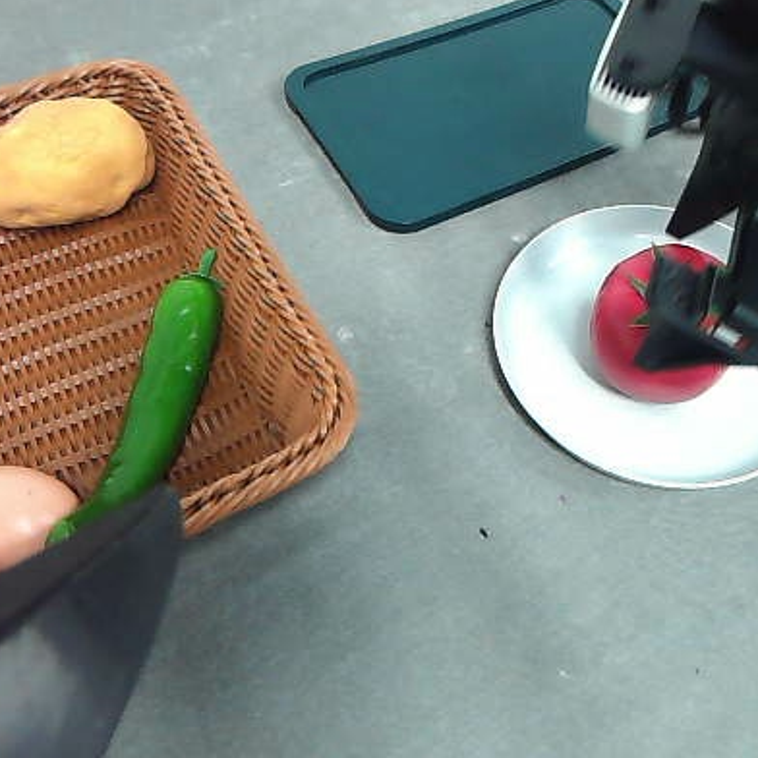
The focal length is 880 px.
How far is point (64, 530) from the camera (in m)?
0.342
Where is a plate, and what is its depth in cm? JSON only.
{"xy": [757, 432], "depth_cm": 46.1}
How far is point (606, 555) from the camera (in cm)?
42.0
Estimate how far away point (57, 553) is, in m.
0.101
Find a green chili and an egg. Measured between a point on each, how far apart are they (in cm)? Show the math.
Green chili: pixel (163, 381), depth ≈ 41.3 cm
Egg: pixel (2, 511), depth ≈ 36.1 cm
Gap across the image ≈ 6.6 cm
Depth gap = 41.3 − 36.1 = 5.2 cm
Distance = √(gap across the image² + depth gap²) = √(6.6² + 5.2²) = 8.4 cm
